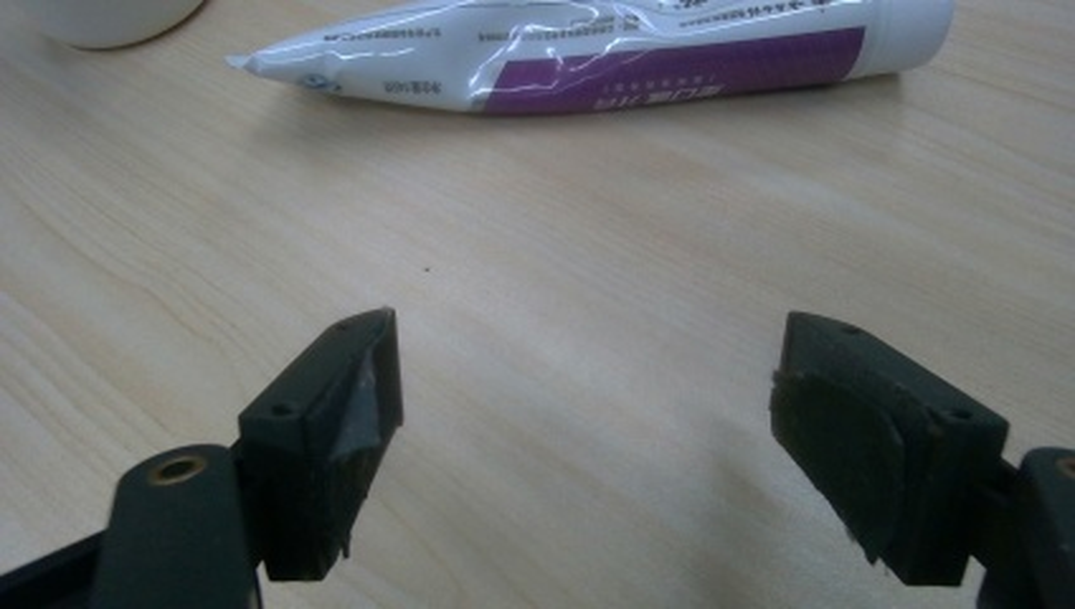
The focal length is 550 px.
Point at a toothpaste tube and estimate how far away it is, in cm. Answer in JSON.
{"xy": [515, 57], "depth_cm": 16.0}
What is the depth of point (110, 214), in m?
0.170
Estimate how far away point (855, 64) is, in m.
0.154
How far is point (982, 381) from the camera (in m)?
0.125
